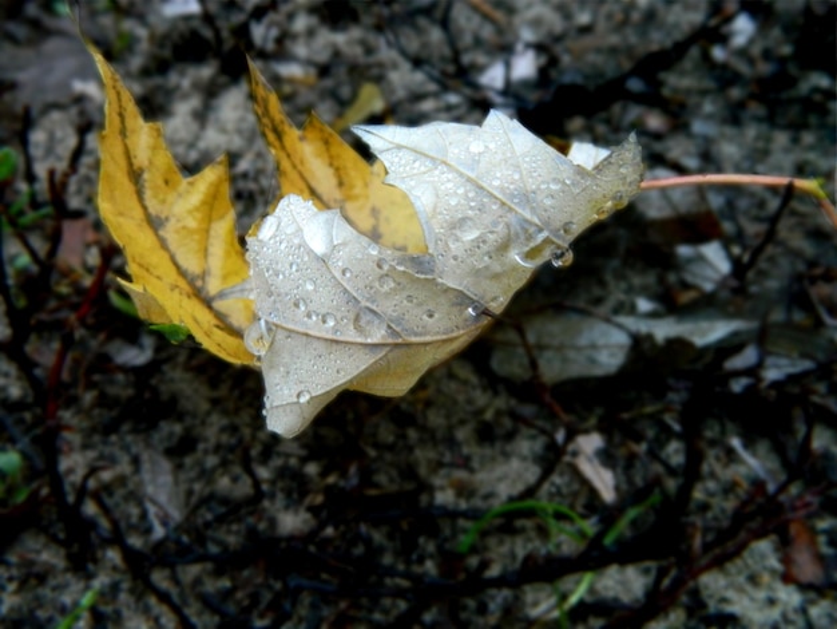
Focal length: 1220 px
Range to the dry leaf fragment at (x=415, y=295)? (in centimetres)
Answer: approx. 17.2 centimetres
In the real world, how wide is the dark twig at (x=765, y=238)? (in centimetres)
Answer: approx. 0.2 centimetres
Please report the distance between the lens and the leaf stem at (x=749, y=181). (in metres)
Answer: approx. 0.185 metres
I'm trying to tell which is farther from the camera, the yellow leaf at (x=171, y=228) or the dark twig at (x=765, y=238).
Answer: the dark twig
